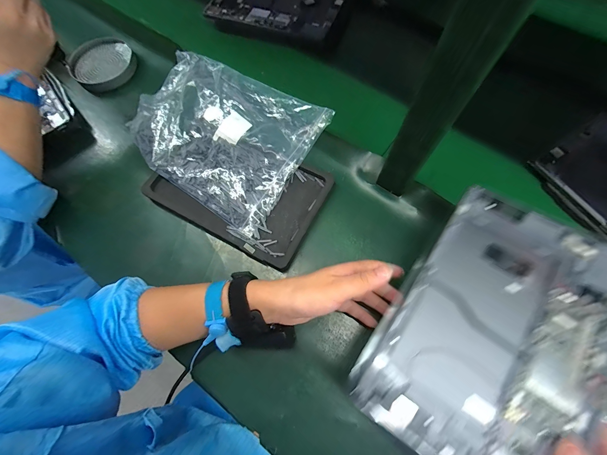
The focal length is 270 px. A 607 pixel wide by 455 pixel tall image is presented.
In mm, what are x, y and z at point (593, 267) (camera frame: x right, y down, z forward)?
(283, 39, 263)

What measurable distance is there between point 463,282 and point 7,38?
59.3 centimetres

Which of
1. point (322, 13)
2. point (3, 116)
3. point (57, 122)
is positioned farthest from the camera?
point (322, 13)

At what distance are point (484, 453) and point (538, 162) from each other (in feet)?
1.295

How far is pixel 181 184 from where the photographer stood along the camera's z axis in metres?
0.391

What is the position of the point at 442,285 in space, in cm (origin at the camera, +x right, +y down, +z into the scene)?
(13.9, 5.8, 27.1)

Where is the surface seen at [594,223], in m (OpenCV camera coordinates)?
(0.403, -0.006, 0.374)

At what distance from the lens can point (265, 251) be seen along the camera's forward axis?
0.365 meters

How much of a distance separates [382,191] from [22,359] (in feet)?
1.369

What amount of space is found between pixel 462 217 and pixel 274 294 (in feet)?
0.712

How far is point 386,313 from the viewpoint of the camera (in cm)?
26.4

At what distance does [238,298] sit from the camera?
0.269 metres

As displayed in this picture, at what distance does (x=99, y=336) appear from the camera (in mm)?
257

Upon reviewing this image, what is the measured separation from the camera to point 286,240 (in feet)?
1.217

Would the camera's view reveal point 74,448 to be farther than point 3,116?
No

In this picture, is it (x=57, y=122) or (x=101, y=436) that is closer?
(x=101, y=436)

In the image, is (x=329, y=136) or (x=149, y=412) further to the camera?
(x=329, y=136)

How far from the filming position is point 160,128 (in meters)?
0.403

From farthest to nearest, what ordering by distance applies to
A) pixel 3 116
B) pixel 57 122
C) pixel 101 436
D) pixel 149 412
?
pixel 57 122, pixel 3 116, pixel 149 412, pixel 101 436

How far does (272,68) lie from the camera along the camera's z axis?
1.684ft

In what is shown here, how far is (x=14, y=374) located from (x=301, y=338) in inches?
10.02

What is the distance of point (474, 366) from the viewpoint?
241 mm

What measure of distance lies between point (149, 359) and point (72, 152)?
39.3cm
